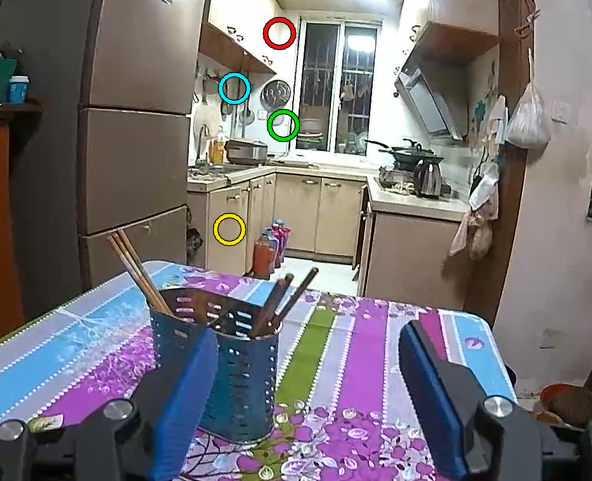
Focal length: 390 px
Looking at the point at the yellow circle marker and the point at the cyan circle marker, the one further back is the point at the cyan circle marker.
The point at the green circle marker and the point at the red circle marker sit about 91 cm from each other.
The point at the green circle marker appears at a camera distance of 357 cm.
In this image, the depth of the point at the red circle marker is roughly 331 cm.
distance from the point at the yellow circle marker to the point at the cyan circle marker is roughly 171 cm
